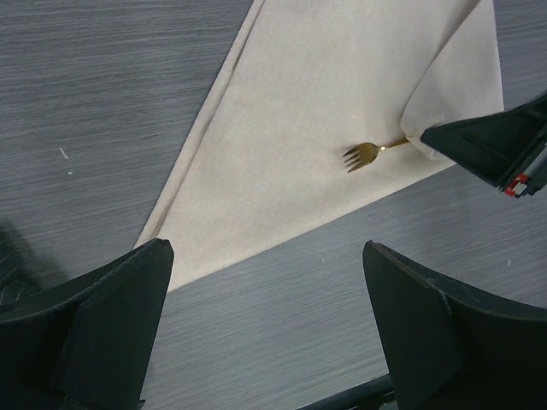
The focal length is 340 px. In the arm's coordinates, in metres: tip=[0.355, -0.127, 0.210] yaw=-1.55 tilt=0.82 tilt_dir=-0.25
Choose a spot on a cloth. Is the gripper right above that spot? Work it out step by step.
Cloth: at (321, 77)
Spot straight below the gripper: (214, 207)
Gap right in the picture ≈ 0.111 m
Gap up in the picture ≈ 0.134 m
Picture right, in the arm's axes = (cos(yaw), sin(yaw)) = (cos(-1.55), sin(-1.55)) = (0.021, -1.000)
Picture up, in the arm's axes = (-sin(yaw), cos(yaw)) = (1.000, 0.021)
Move = gap right × picture right + gap up × picture up = 0.111 × (0.021, -1.000) + 0.134 × (1.000, 0.021) = (0.136, -0.108) m
New position = tip + move = (0.355, -0.127) + (0.136, -0.108) = (0.491, -0.235) m
Distance to move = √(0.136² + (-0.108)²) = 0.174 m
Lined up (within 0.02 m)? 0.174 ≥ 0.02, so no
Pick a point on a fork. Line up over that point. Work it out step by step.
Fork: at (365, 153)
Spot straight below the gripper: (214, 207)
Gap right in the picture ≈ 0.165 m
Gap up in the picture ≈ 0.058 m
Picture right, in the arm's axes = (cos(yaw), sin(yaw)) = (cos(-1.55), sin(-1.55)) = (0.021, -1.000)
Picture up, in the arm's axes = (-sin(yaw), cos(yaw)) = (1.000, 0.021)
Move = gap right × picture right + gap up × picture up = 0.165 × (0.021, -1.000) + 0.058 × (1.000, 0.021) = (0.061, -0.164) m
New position = tip + move = (0.355, -0.127) + (0.061, -0.164) = (0.416, -0.291) m
Distance to move = √(0.061² + (-0.164)²) = 0.175 m
Lined up before the move (within 0.02 m)? 0.175 ≥ 0.02, so no
